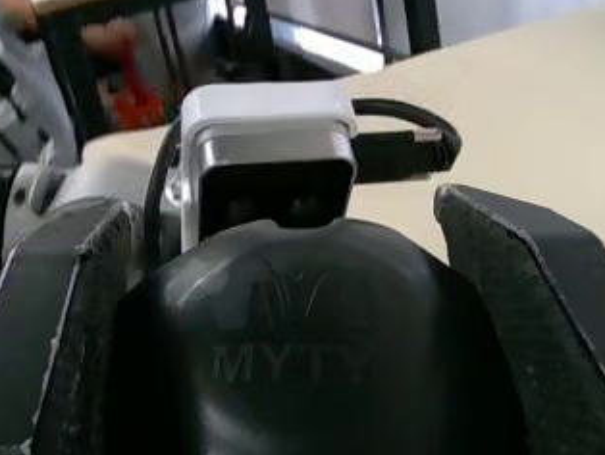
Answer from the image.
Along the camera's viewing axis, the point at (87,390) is 73 millimeters out.
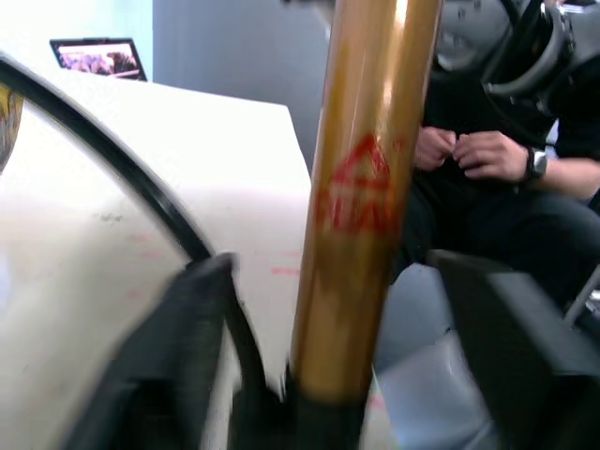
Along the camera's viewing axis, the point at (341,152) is 91 millimeters out.
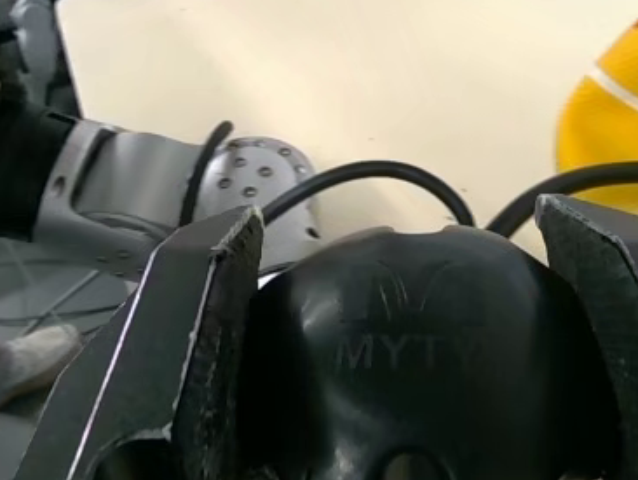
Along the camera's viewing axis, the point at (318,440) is 73 millimeters out.
